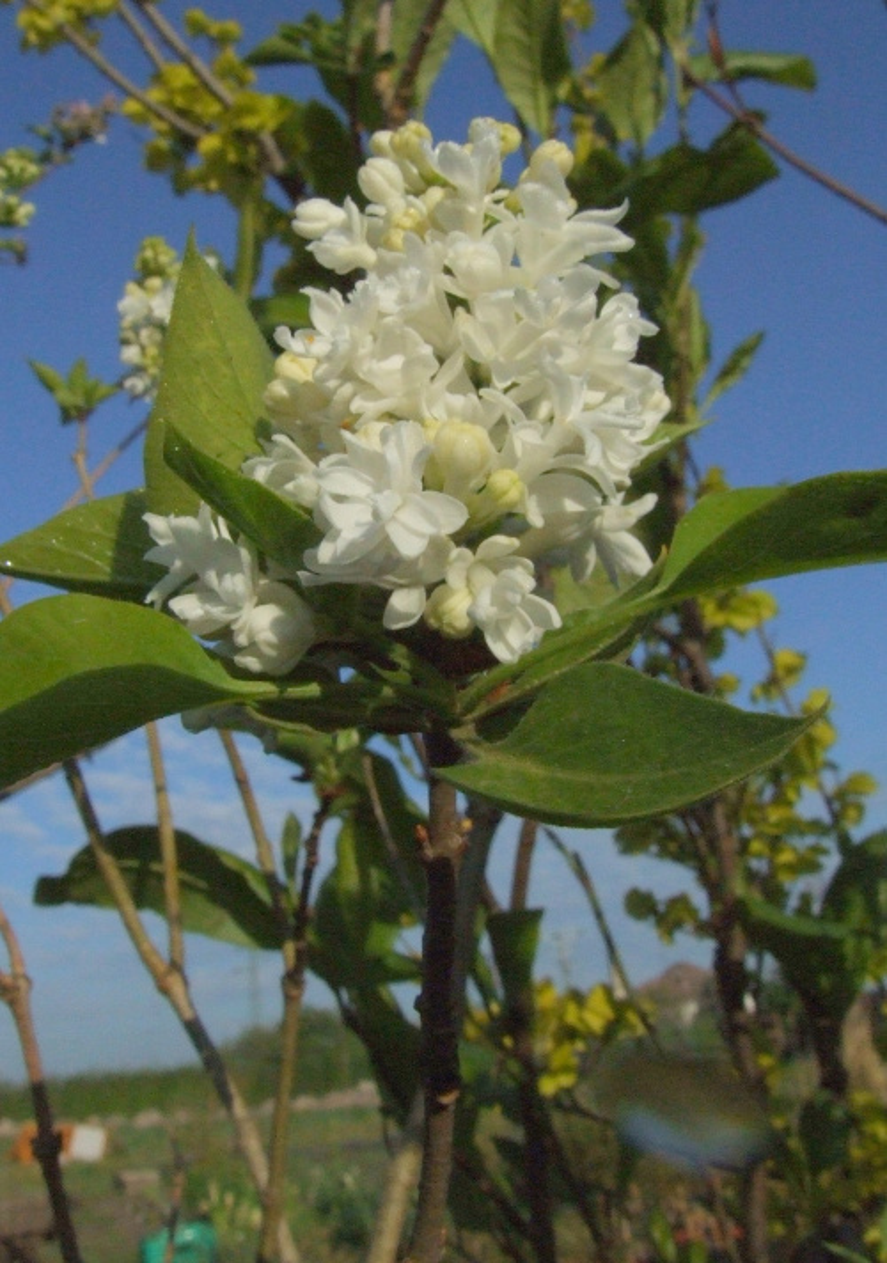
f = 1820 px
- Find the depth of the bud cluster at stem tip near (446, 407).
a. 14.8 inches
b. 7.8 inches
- a
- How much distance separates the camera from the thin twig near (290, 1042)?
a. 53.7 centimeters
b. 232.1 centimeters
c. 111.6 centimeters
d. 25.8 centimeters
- a
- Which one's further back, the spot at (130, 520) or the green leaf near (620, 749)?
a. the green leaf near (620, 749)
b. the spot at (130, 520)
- b
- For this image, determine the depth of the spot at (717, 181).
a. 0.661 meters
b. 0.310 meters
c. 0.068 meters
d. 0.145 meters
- a
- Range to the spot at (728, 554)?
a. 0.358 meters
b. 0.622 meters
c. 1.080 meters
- a
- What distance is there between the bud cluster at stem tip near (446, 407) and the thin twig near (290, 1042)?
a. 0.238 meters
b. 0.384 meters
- a
